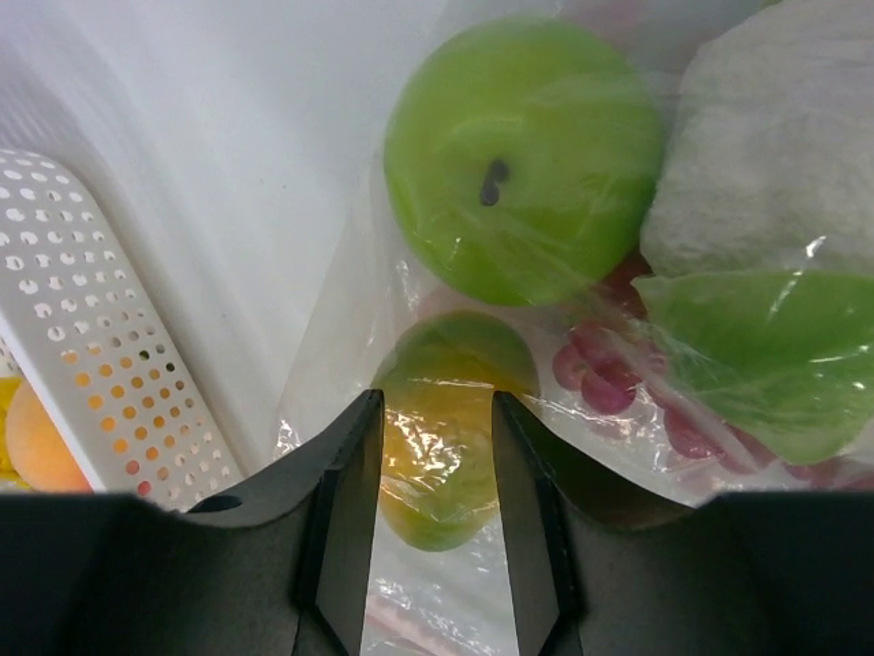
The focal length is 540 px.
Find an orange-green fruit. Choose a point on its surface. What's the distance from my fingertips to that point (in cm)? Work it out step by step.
Where the fingertips would meet: at (436, 403), depth ≈ 14.9 cm
Orange-green fruit: at (444, 369), depth ≈ 17.6 cm
Forward = object depth - fingertip depth = 17.6 - 14.9 = 2.7 cm
Right of the fingertips ≈ 0.2 cm
Down from the fingertips ≈ -0.8 cm
Distance = sqrt(forward^2 + right^2 + down^2) = sqrt(2.7^2 + 0.2^2 + (-0.8)^2) = 2.8 cm
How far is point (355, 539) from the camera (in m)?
0.10
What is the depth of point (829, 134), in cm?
10.0
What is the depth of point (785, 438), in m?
0.11
